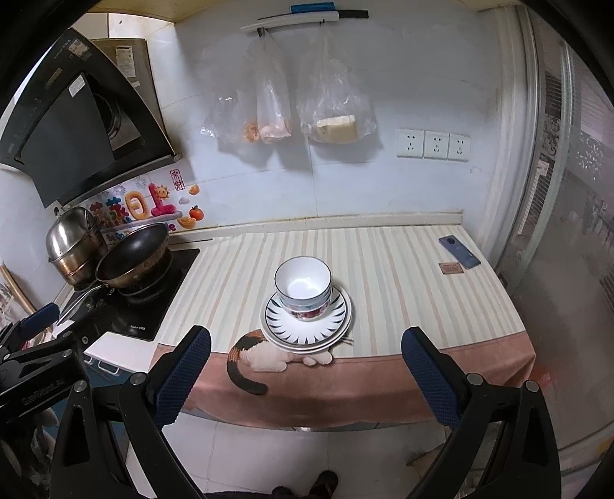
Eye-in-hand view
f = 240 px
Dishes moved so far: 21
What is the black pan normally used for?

It is used for frying or cooking food on a stove.

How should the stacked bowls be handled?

Grip them gently and keep them level so they don't slip or chip.

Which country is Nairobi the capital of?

Kenya

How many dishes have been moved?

21 dishes

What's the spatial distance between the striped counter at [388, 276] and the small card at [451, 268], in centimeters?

About 20.7 cm.

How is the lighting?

Bright and fairly even

